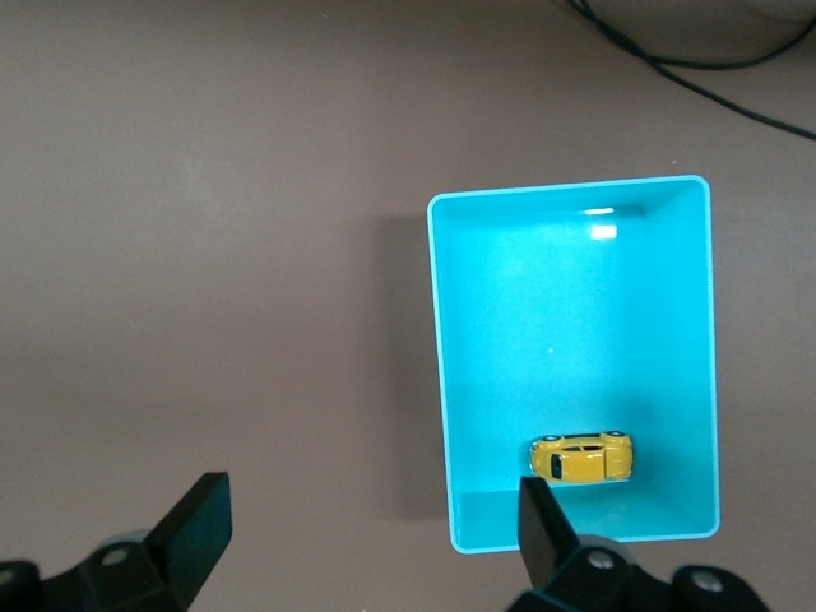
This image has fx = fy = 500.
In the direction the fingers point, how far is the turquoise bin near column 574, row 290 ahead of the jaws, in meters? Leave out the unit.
0.361
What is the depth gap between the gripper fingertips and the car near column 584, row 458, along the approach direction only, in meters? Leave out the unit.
0.323
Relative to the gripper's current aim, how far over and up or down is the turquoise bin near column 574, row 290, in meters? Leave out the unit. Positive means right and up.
(0.186, 0.037)
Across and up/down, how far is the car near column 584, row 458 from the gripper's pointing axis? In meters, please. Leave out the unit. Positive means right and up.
(0.191, -0.132)
